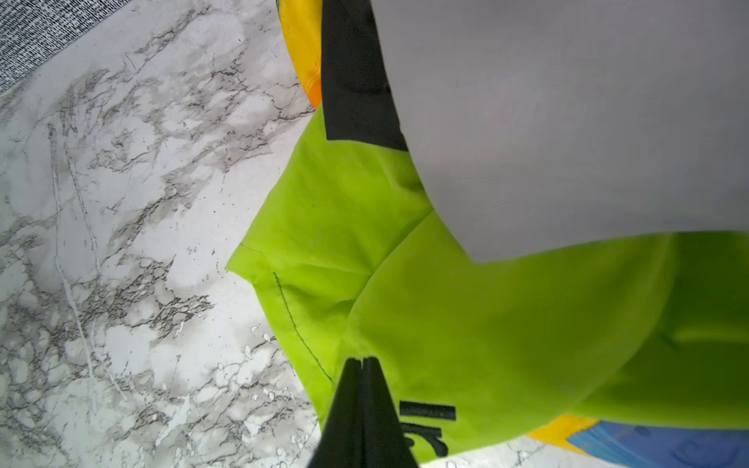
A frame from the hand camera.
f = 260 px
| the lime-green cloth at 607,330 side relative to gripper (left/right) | right |
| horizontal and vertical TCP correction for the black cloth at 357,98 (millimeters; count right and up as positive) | -1, +82 |
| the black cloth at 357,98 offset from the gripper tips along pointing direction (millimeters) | 78 |
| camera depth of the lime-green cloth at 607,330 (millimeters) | 97 |
